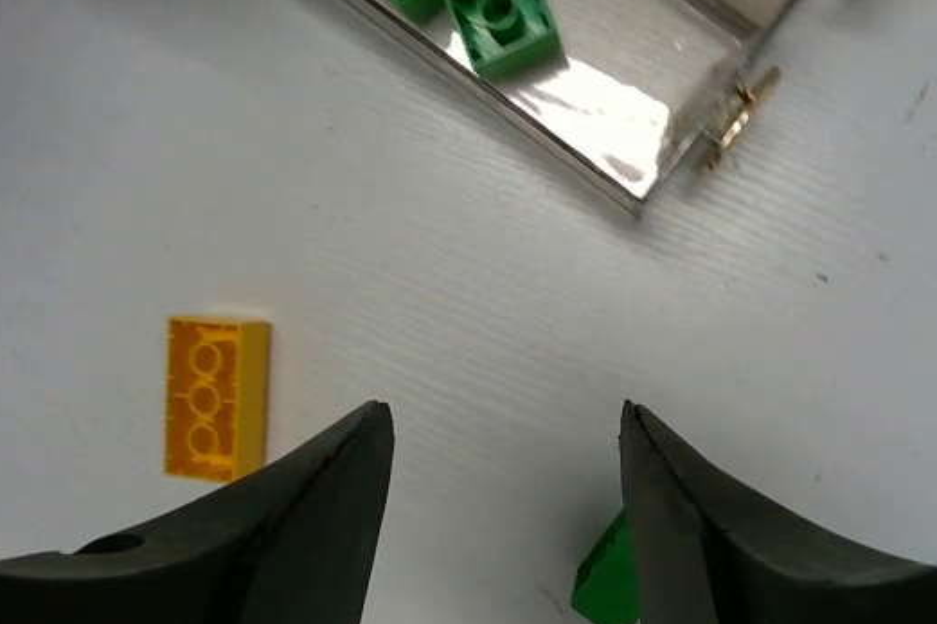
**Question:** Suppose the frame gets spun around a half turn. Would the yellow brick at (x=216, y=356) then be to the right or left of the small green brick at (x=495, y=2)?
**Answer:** right

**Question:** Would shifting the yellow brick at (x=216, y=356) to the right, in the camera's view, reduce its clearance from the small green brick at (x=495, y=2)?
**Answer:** yes

